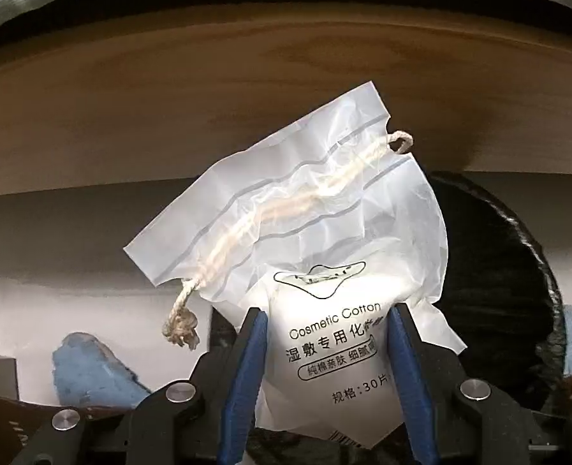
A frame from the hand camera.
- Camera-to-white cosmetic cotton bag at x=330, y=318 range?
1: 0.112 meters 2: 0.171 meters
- 1
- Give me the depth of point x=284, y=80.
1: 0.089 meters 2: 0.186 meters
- 2
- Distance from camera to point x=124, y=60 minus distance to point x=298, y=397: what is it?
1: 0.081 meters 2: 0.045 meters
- 2
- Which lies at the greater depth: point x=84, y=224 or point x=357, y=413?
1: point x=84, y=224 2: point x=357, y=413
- 1
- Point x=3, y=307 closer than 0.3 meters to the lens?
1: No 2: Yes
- 1
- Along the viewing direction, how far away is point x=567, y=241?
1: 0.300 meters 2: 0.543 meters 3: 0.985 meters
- 2
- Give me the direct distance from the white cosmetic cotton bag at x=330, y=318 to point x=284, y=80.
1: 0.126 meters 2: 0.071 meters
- 1
